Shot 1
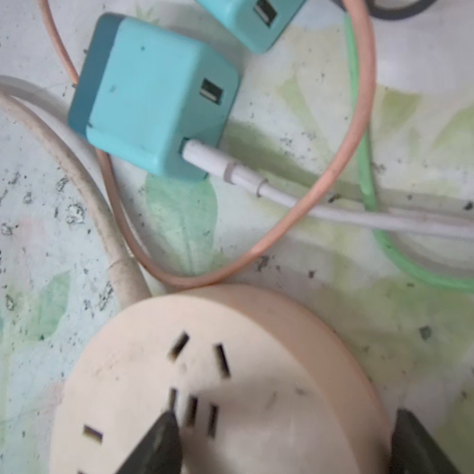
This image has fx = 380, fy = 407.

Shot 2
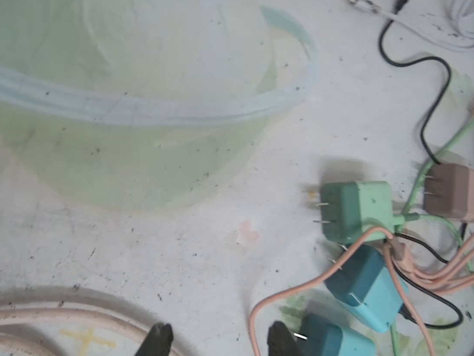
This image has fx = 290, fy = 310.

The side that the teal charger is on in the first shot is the left.
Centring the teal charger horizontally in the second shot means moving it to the left.
